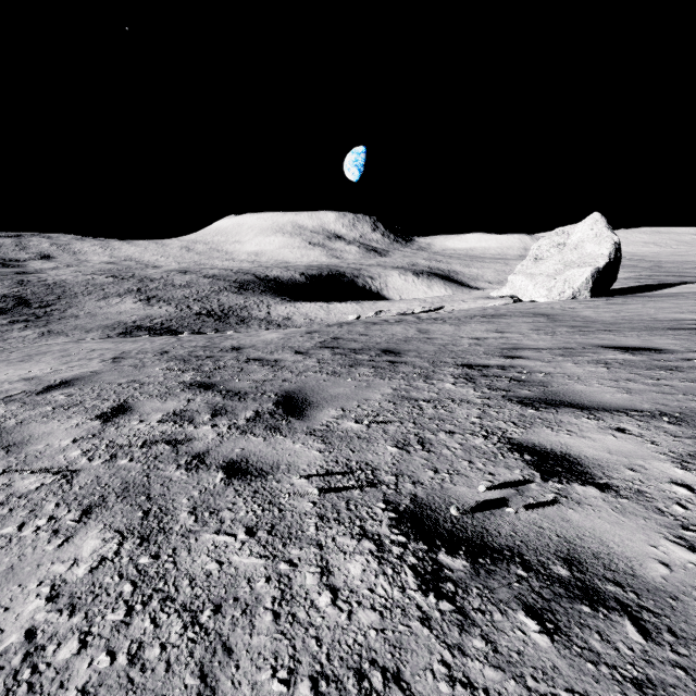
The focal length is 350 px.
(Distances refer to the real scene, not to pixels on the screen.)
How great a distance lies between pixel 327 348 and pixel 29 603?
280 inches

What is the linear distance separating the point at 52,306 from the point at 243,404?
71293mm

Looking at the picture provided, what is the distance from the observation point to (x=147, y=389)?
4.73 metres

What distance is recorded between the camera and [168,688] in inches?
40.4

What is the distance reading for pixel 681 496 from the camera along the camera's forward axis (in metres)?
1.79

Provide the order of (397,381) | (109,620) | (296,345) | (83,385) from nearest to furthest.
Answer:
1. (109,620)
2. (397,381)
3. (83,385)
4. (296,345)

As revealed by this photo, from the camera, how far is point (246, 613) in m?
1.26

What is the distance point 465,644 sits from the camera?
1.12 metres

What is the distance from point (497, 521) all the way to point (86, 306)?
240 feet

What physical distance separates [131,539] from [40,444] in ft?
6.76

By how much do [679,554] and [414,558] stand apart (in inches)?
42.9

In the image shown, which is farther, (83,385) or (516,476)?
(83,385)

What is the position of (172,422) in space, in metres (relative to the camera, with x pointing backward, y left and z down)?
(-3.36, 1.69, 0.72)

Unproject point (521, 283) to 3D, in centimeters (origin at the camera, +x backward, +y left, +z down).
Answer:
(-2320, -1157, -431)

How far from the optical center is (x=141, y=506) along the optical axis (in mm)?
1978

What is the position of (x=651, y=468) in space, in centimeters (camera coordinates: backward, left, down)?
(-204, -179, 71)

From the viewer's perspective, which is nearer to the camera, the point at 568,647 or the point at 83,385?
the point at 568,647

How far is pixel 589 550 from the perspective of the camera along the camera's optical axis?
4.86 feet

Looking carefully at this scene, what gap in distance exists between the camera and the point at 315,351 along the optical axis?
7789 mm

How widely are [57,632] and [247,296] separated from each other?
78482 millimetres

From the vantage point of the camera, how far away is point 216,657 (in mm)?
1110

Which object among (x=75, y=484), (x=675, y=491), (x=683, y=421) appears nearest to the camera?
(x=675, y=491)

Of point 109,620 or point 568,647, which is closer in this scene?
point 568,647
